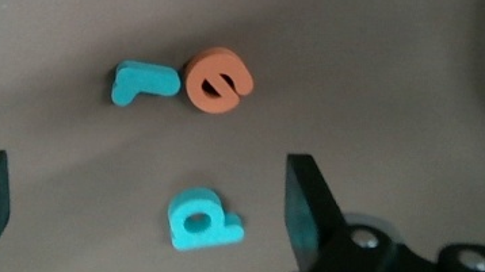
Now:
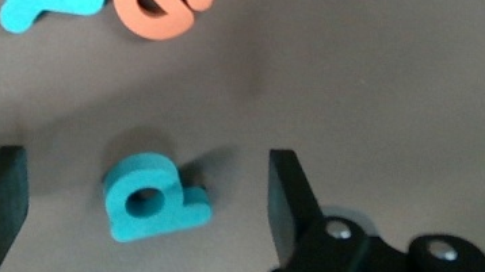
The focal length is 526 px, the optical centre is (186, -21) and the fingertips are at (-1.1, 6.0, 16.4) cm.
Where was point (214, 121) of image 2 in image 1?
[249, 168]
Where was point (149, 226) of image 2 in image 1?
[199, 240]
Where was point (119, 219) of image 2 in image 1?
[179, 234]
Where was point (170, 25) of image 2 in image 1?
[222, 104]
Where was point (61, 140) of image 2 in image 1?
[144, 177]
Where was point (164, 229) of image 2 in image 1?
[210, 242]
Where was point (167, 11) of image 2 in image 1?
[221, 95]
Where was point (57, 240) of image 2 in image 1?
[134, 247]
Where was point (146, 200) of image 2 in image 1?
[198, 221]
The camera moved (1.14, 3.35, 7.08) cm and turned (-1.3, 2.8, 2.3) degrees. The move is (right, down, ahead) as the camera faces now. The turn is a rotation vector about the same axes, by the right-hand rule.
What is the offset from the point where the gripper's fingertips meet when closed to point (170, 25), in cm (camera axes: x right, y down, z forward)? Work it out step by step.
In image 1: (222, 104)
Lens distortion: small
With the camera's turn undone = (222, 104) rotated by (1.3, -2.8, -2.3) degrees = (201, 90)
Parallax in y = 90 - 25 = 65 px
Pixels from centre = 90 - (-21) = 111 px
Depth = (focal length · move down - pixels from centre · move ahead) / parallax = (526 · 3.35 - 111 · 7.08) / 65 = (1762.1 - 785.88) / 65 = 976.22 / 65 = 15.0 cm
Right of the camera = (x - centre x) · depth / focal length = (170 - 186) · 15.0 / 526 = -0.5 cm
Down from the camera = (y - centre y) · depth / focal length = (25 - (-21)) · 15.0 / 526 = 1.3 cm
From the fingertips = (right, down, depth) - fingertips = (-0.5, 1.3, 15.0) - (-1.1, 6.0, 16.4) = (0.6, -4.7, -1.4) cm
If I closed now, would that point be between the fingertips? no
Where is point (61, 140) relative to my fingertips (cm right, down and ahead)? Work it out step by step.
In image 1: (144, 177)
Lens distortion: small
With the camera's turn undone = (144, 177) rotated by (1.3, -2.8, -2.3) degrees = (126, 166)
Parallax in x = 126 - 61 = 65 px
Pixels from centre = 126 - 186 = -60 px
Depth = (focal length · move right - pixels from centre · move ahead) / parallax = (526 · 1.14 - (-60) · 7.08) / 65 = (599.64 - (-424.8)) / 65 = 1024.44 / 65 = 15.8 cm
Right of the camera = (x - centre x) · depth / focal length = (61 - 186) · 15.8 / 526 = -3.8 cm
Down from the camera = (y - centre y) · depth / focal length = (140 - (-21)) · 15.8 / 526 = 4.8 cm
From the fingertips = (right, down, depth) - fingertips = (-3.8, 4.8, 15.8) - (-1.1, 6.0, 16.4) = (-2.7, -1.2, -0.6) cm
If I closed now, would that point be between the fingertips? maybe
